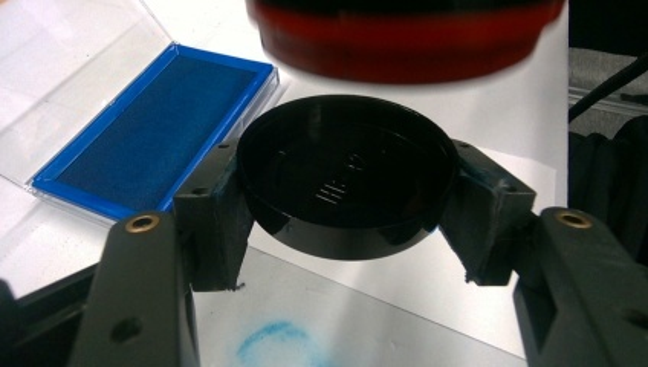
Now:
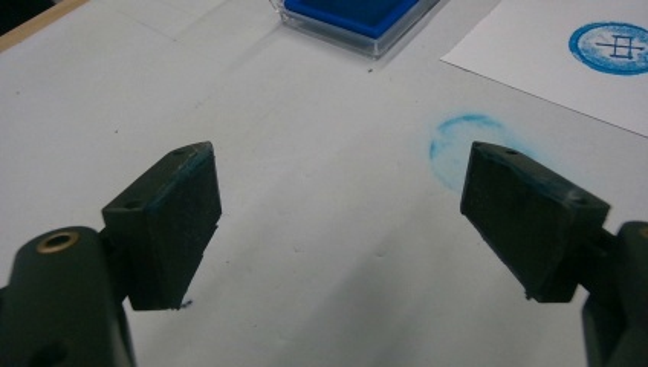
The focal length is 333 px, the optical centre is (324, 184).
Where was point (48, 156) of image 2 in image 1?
out of view
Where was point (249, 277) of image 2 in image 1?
out of view
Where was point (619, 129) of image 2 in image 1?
[414, 315]
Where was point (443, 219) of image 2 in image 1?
out of view
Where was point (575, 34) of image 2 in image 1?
hidden
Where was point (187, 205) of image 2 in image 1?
on the gripper
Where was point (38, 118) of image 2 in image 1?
out of view
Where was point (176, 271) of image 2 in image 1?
on the gripper
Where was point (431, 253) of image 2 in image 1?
out of view
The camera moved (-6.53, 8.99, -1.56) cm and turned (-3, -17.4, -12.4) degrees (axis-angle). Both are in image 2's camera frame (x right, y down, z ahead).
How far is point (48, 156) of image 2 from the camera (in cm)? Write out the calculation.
Match in image 1: out of view, so can't triangulate
Depth: about 21.2 cm
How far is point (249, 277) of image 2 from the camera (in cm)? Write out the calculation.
Match in image 1: out of view, so can't triangulate
Depth: about 14.5 cm
